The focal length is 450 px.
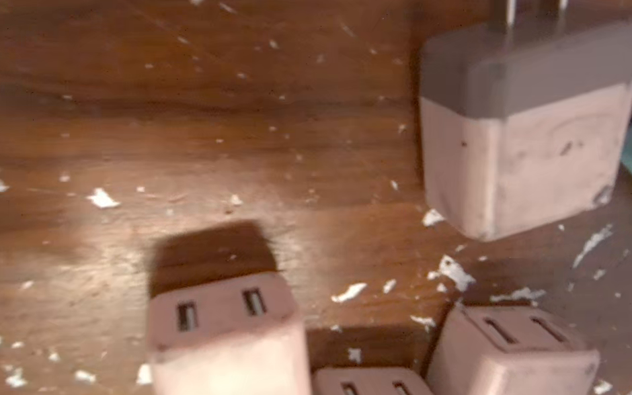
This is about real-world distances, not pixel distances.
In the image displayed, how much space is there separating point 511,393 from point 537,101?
9.1cm

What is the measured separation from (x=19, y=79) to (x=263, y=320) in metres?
0.08

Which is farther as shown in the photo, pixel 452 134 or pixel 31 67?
pixel 452 134

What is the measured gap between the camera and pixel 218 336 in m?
0.12

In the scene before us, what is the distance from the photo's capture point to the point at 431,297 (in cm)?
16.9

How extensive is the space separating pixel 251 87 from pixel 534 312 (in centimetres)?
13.2

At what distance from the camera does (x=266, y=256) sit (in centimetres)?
13.7

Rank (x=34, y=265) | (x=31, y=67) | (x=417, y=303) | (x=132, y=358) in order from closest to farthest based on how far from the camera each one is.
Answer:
(x=31, y=67)
(x=34, y=265)
(x=132, y=358)
(x=417, y=303)

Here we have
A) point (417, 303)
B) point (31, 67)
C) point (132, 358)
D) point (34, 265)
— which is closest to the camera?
point (31, 67)

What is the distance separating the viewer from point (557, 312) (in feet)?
0.64

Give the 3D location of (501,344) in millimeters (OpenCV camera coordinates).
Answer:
(56, 42, 161)

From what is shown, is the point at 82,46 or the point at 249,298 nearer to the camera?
the point at 82,46

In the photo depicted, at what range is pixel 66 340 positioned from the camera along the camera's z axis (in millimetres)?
124

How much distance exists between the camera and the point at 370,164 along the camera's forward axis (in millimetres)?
136

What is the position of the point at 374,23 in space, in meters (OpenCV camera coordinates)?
(0.014, -0.042, 0.118)

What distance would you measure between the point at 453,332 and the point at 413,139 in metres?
0.07

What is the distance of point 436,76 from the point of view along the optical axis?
0.386ft

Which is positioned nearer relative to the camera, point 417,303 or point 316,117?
point 316,117

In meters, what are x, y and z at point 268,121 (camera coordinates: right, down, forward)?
(-0.013, -0.019, 0.118)

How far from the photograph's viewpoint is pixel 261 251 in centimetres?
13.6

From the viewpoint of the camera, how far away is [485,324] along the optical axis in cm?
16.8

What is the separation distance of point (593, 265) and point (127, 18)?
0.18m

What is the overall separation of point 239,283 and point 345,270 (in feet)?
0.12
